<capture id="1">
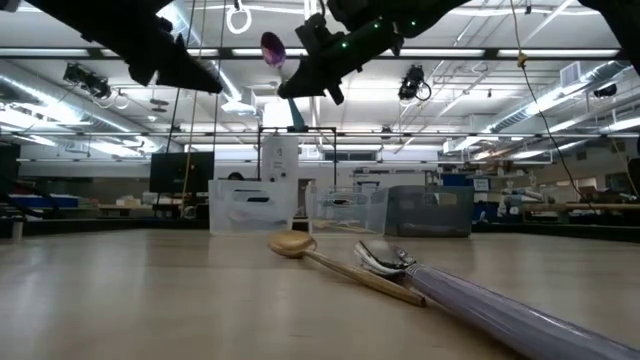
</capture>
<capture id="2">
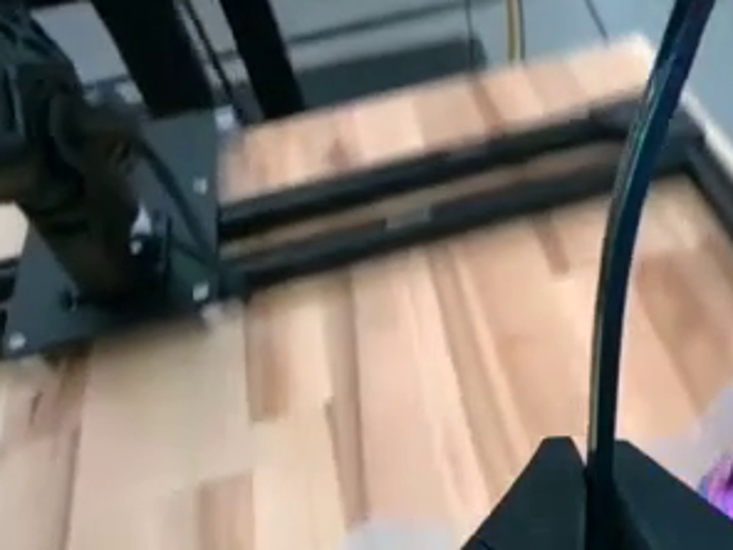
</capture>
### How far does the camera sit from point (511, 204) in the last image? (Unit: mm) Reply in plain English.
Close to 502 mm.

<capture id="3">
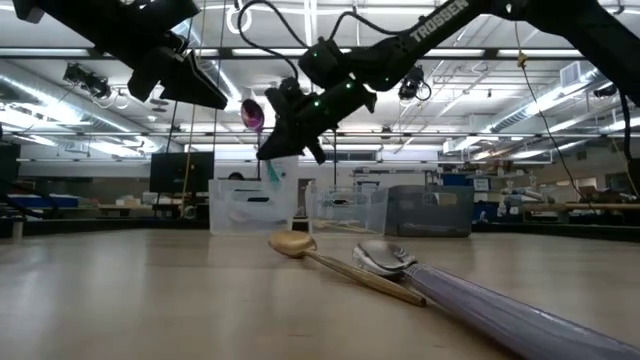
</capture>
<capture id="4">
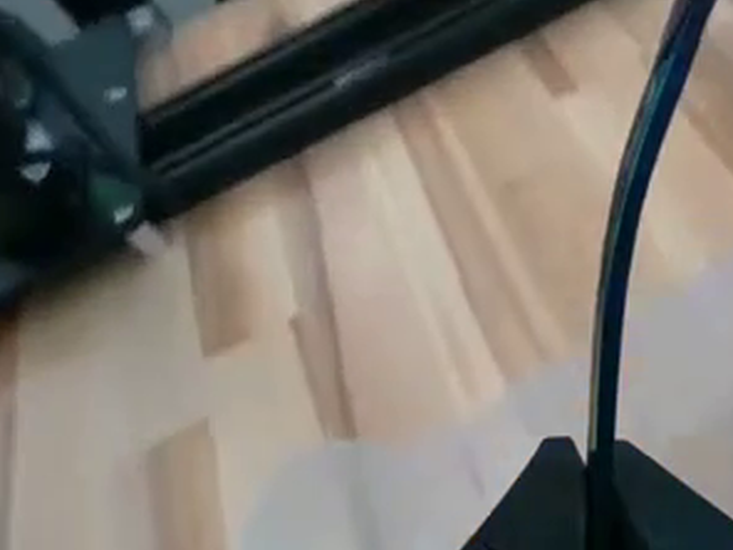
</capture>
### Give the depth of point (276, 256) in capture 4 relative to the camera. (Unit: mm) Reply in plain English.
Approximately 372 mm.

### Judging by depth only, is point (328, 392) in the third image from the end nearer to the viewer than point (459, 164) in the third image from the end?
Yes.

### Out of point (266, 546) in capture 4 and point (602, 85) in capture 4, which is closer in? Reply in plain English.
point (266, 546) in capture 4

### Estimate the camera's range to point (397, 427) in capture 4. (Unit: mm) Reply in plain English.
I'd estimate 286 mm.

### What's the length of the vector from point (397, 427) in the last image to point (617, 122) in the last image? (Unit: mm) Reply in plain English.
About 157 mm.

